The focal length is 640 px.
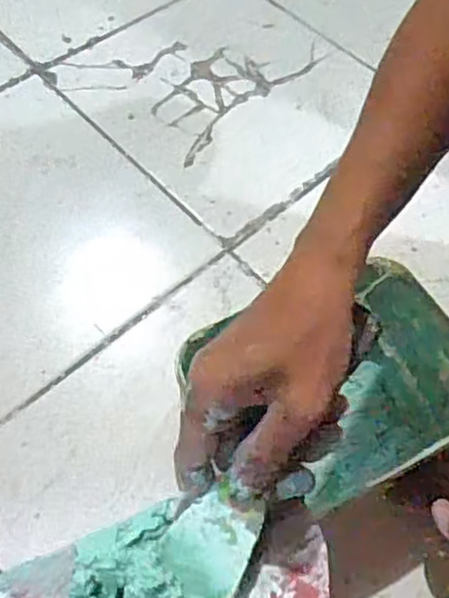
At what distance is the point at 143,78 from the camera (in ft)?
2.166

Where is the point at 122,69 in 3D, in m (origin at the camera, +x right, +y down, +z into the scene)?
(-0.110, -0.249, 0.660)

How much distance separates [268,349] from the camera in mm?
300

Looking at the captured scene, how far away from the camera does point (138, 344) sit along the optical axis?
52.6cm

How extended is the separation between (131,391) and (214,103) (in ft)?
1.056

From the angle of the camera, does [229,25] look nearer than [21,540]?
No

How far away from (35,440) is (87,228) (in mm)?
189

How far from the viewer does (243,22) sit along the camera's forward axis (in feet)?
2.345

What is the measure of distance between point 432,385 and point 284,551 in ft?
0.609

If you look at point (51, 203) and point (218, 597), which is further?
point (51, 203)

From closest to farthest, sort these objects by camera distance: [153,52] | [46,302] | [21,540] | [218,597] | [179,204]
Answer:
[218,597]
[21,540]
[46,302]
[179,204]
[153,52]

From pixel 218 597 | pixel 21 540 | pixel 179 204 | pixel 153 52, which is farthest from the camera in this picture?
pixel 153 52

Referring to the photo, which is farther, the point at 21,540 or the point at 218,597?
the point at 21,540

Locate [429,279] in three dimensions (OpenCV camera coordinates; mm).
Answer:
(182, -20, 589)

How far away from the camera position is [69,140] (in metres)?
0.604

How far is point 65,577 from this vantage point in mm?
324

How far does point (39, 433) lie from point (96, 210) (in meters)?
0.204

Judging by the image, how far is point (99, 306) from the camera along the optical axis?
0.537 metres

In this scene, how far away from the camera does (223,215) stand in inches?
23.40

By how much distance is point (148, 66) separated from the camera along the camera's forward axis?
0.664 metres

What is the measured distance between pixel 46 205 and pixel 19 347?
13.8cm

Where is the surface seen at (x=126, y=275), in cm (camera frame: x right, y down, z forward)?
(-8.5, -2.1, 55.0)

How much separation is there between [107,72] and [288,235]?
0.269 meters
